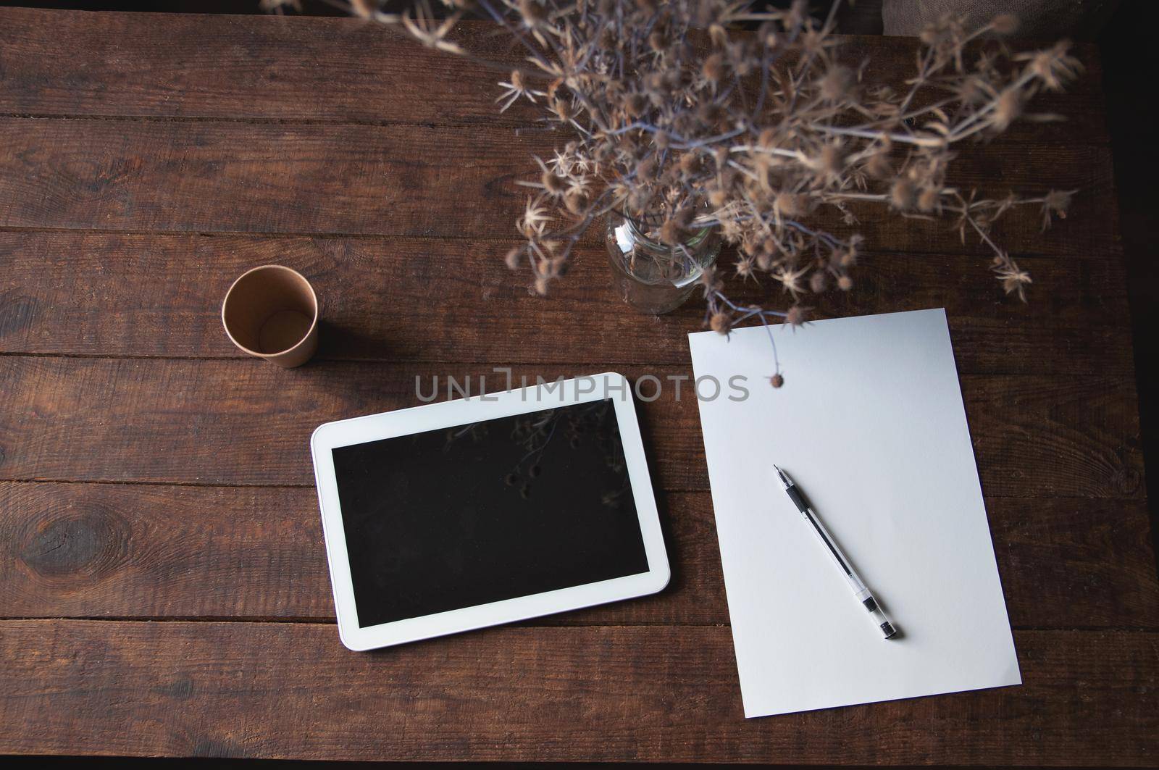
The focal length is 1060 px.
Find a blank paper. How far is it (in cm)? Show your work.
Position in the image: (869, 505)
Opposite edges: (810, 324), (890, 696)
Apparent span = √((890 - 810)² + (696 - 324)²) = 381 px
Actual span ≈ 29.2 cm
Depth = focal length · actual span / apparent span = 1060 · 29.2 / 381 = 81.2 cm
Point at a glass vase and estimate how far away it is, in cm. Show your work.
Position in the image: (656, 264)
Opposite edges: (608, 258), (710, 266)
Apparent span = √((710 - 608)² + (266 - 258)²) = 102 px
Actual span ≈ 7.5 cm
Depth = focal length · actual span / apparent span = 1060 · 7.5 / 102 = 77.9 cm
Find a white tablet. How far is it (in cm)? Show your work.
Position in the image: (488, 509)
Opposite edges: (328, 540), (648, 478)
Apparent span = √((648 - 328)² + (540 - 478)²) = 326 px
Actual span ≈ 24.8 cm
Depth = focal length · actual span / apparent span = 1060 · 24.8 / 326 = 80.6 cm
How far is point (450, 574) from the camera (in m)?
0.798
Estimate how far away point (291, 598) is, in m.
0.800
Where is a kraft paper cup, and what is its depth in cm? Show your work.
Position in the image: (272, 316)
Opposite edges: (241, 275), (308, 360)
Apparent span = √((308 - 241)² + (360 - 275)²) = 108 px
Actual span ≈ 8.2 cm
Depth = focal length · actual span / apparent span = 1060 · 8.2 / 108 = 80.5 cm
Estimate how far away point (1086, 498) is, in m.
0.830
